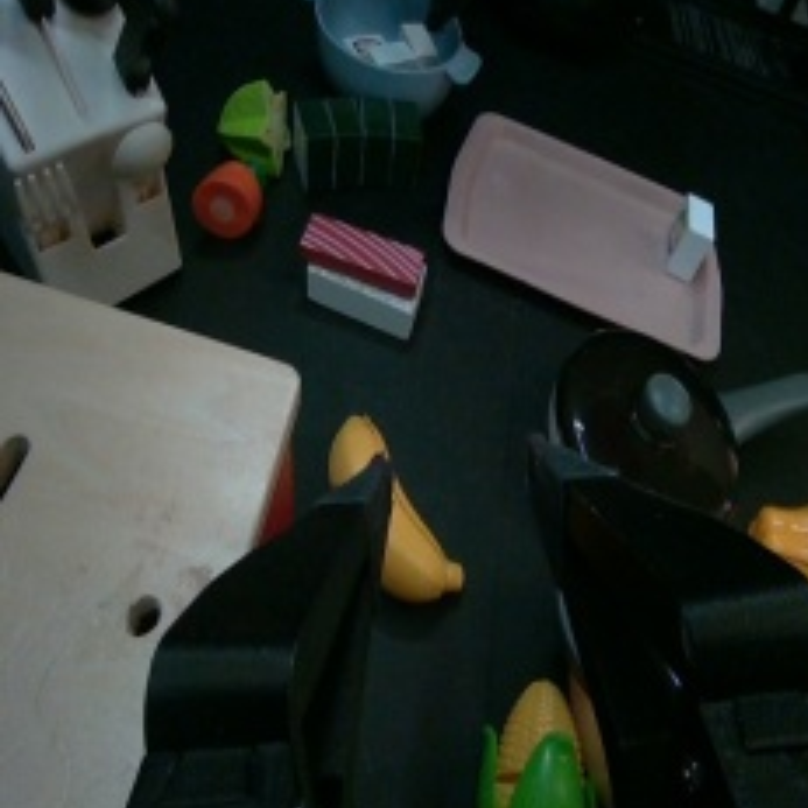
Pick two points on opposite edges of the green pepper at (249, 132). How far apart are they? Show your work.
True size ≈ 4.9 cm
Opposite edges: (218, 132), (288, 132)
Size in pixels = 288 - 218 = 70 px
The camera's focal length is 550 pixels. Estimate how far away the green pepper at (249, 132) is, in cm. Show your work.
Depth = focal length * true size / size in pixels = 550 * 4.9 / 70 = 38.5 cm
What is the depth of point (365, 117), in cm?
39.3
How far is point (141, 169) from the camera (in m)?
0.28
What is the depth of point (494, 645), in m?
0.28
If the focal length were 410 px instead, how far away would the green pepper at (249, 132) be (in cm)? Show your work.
Depth = focal length * true size / size in pixels = 410 * 4.9 / 70 = 28.7 cm
